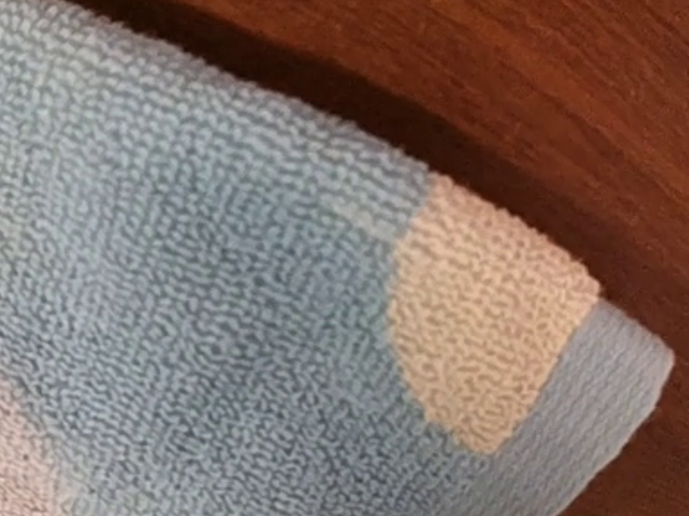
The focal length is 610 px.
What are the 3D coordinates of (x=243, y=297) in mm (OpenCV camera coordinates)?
(-12, 5, 72)

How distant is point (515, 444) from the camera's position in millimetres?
80

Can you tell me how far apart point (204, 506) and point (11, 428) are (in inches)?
1.17

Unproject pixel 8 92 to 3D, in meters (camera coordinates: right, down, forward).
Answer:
(-0.040, -0.020, 0.063)

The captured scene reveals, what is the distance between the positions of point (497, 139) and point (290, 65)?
25 mm

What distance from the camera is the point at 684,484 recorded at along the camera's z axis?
88mm

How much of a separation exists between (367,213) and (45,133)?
0.129ft

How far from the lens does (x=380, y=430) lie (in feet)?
0.256

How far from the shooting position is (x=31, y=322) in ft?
0.234

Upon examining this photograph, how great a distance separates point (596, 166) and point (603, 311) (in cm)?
1.9

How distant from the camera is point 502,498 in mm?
82

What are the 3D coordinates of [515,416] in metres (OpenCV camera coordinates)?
(0.023, 0.021, 0.078)

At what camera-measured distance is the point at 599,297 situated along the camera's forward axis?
0.074 meters

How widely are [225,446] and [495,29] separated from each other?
0.062 metres

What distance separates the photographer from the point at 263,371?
0.075 metres

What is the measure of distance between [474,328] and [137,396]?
44 millimetres

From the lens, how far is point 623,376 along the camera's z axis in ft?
0.253

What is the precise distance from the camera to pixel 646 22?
66 millimetres
